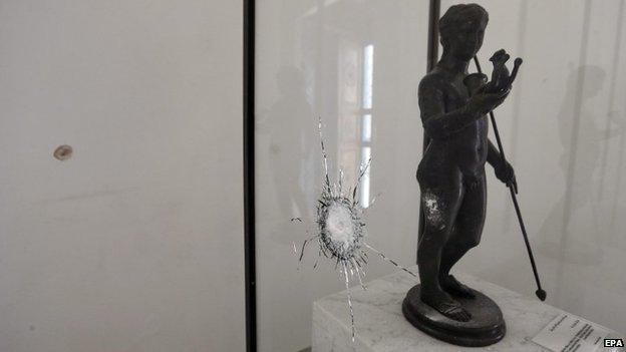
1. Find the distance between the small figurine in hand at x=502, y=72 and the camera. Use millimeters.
564
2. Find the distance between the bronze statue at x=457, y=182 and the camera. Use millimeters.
656
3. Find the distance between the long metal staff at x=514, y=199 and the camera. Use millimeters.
717
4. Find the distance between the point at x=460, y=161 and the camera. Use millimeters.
652
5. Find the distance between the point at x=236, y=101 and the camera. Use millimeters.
833
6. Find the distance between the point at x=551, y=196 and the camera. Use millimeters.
995
